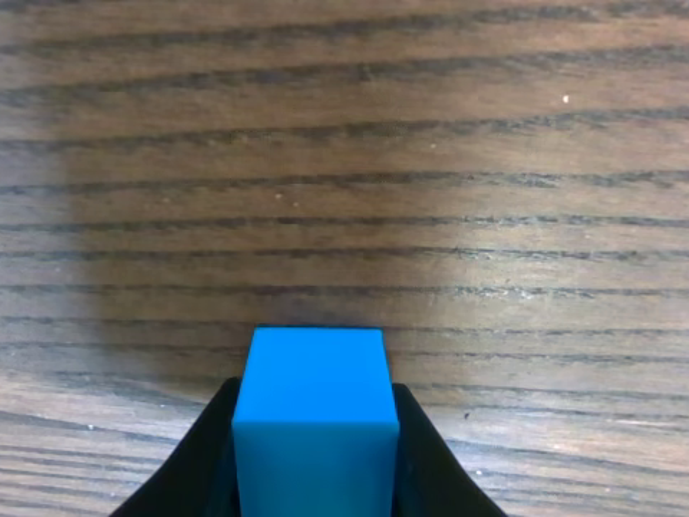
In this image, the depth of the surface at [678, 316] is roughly 9.6 centimeters.
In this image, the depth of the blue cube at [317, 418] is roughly 7.4 centimeters.
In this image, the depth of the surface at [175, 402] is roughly 10.3 centimeters.
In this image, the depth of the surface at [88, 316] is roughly 9.4 centimeters.
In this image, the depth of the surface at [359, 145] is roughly 8.2 centimeters.
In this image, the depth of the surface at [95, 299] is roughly 9.2 centimeters.
